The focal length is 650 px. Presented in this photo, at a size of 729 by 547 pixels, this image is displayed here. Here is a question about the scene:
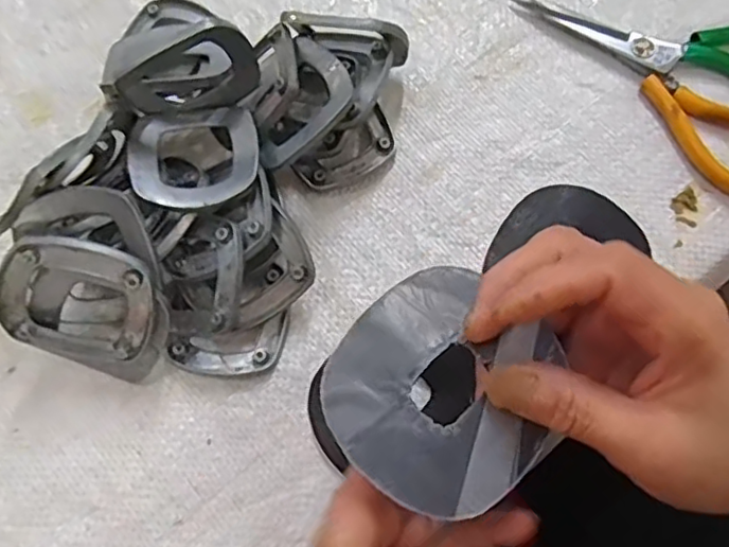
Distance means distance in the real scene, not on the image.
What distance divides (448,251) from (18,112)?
0.794 ft

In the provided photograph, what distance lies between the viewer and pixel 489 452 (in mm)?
221

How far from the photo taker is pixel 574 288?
7.68 inches

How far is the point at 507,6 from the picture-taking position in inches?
14.38

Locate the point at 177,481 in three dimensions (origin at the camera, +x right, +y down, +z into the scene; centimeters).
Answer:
(-8.4, 9.4, 29.9)

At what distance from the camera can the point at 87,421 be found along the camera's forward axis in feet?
1.015

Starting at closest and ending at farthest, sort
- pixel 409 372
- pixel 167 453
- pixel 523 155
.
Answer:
pixel 409 372 < pixel 167 453 < pixel 523 155

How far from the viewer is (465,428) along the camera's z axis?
22.1 cm

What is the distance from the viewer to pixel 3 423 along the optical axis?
0.311 m

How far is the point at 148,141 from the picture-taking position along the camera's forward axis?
0.308 m

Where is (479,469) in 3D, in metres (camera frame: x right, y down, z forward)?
(0.040, 0.067, 0.221)

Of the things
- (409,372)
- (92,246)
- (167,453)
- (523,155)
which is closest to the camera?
(409,372)

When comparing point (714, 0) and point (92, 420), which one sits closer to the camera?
point (92, 420)

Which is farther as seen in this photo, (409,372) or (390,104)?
(390,104)

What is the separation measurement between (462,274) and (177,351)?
0.479 ft

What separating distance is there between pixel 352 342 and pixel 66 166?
14.9 centimetres

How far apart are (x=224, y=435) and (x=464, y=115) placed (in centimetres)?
20.5

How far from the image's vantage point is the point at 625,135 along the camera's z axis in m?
0.344

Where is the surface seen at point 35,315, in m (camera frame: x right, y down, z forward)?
(-0.141, 0.018, 0.288)

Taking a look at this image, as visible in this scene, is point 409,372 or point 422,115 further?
point 422,115

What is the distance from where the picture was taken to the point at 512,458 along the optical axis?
22.2 centimetres

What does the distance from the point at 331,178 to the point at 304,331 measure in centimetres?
7.9

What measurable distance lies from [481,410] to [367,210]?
0.145 metres
